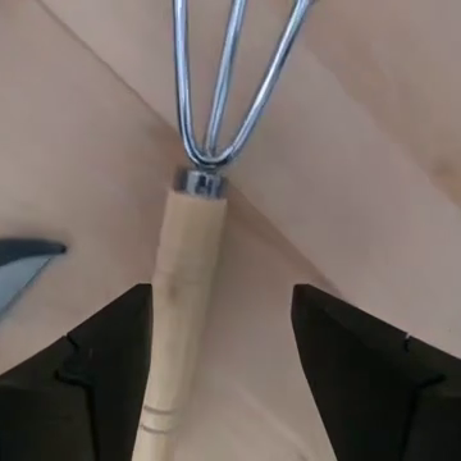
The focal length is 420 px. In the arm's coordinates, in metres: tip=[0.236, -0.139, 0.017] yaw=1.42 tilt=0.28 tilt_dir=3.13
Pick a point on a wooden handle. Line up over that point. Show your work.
Wooden handle: at (183, 319)
Going straight down, the gripper lands at: (222, 286)
Error right in the picture ≈ -0.011 m
Error up in the picture ≈ -0.006 m
Picture right, in the arm's axes = (cos(yaw), sin(yaw)) = (cos(1.42), sin(1.42)) = (0.150, 0.989)
Picture up, in the arm's axes = (-sin(yaw), cos(yaw)) = (-0.989, 0.150)
Move = error right × picture right + error up × picture up = -0.011 × (0.150, 0.989) + (-0.006) × (-0.989, 0.150) = (0.004, -0.012) m
Target = tip + move = (0.236, -0.139) + (0.004, -0.012) = (0.240, -0.151) m
Distance to move = √(0.004² + (-0.012)²) = 0.013 m
Lined up before the move (within 0.02 m)? 0.013 < 0.02, so yes
